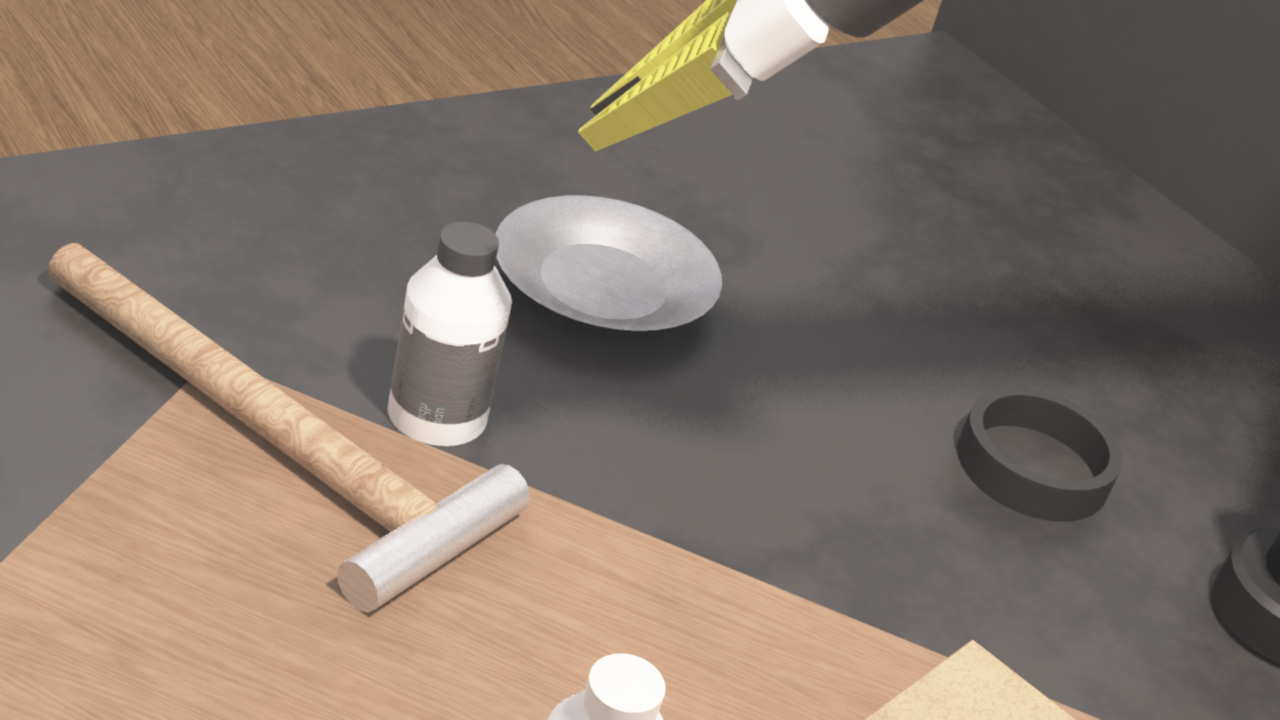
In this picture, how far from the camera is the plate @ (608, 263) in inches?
44.5

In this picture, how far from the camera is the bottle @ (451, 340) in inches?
36.4

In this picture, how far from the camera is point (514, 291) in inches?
43.0

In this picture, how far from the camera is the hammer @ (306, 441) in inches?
35.9

